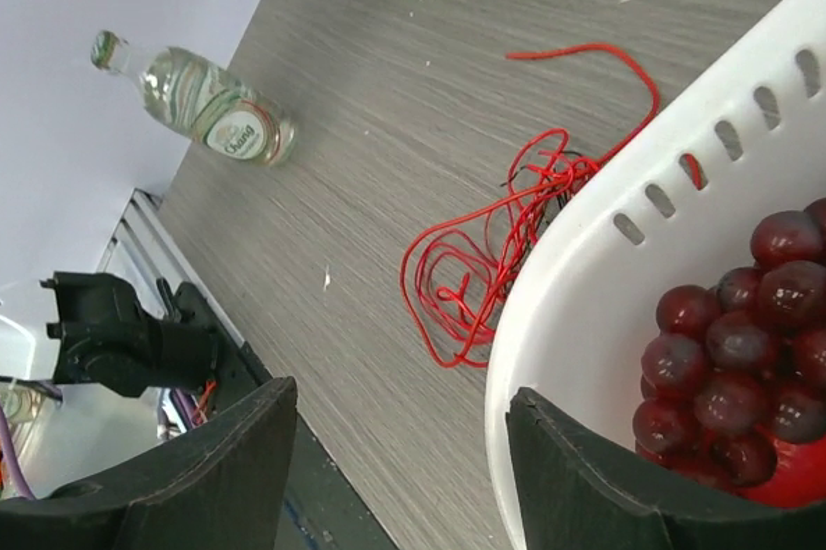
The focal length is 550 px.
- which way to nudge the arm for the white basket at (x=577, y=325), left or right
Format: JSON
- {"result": "right"}
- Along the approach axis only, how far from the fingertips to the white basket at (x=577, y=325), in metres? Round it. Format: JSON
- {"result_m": 0.03}
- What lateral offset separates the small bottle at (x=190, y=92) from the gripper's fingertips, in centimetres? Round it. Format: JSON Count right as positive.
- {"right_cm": -17}
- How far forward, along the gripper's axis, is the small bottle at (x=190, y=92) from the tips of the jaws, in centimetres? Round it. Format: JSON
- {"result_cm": 34}
